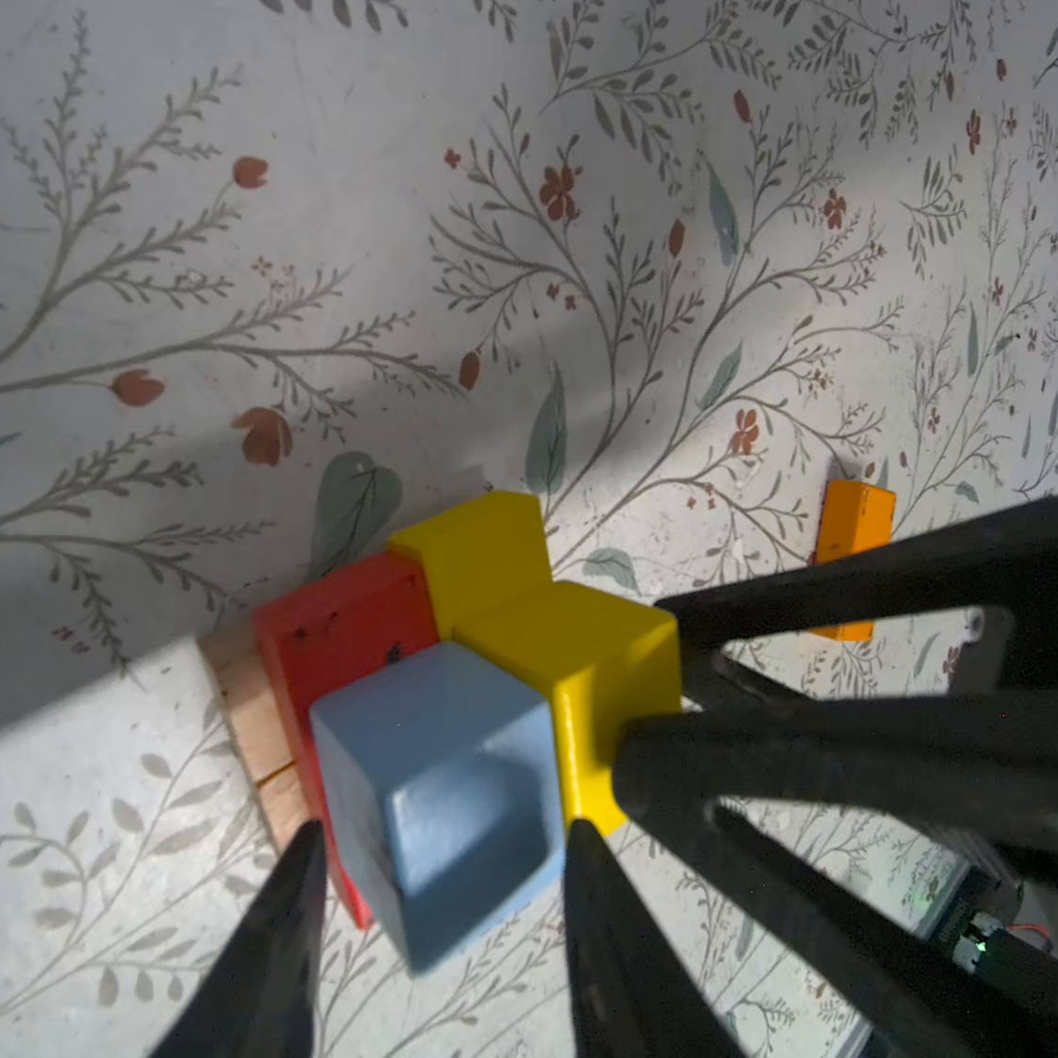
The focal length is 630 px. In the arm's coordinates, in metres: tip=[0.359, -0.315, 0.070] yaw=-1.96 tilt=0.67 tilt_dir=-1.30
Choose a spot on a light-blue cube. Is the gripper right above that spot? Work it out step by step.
Light-blue cube: pixel (448, 772)
Going straight down, the gripper lands at: (439, 863)
Error right in the picture ≈ -0.001 m
Error up in the picture ≈ 0.016 m
Picture right, in the arm's axes = (cos(yaw), sin(yaw)) = (cos(-1.96), sin(-1.96)) = (-0.379, -0.925)
Picture up, in the arm's axes = (-sin(yaw), cos(yaw)) = (0.925, -0.379)
Move = error right · picture right + error up · picture up = -0.001 · (-0.379, -0.925) + 0.016 · (0.925, -0.379) = (0.015, -0.005) m
New position = tip + move = (0.359, -0.315) + (0.015, -0.005) = (0.374, -0.320) m
Length of the move = √(0.015² + (-0.005)²) = 0.016 m
Lined up (within 0.02 m)? 0.016 < 0.02, so yes
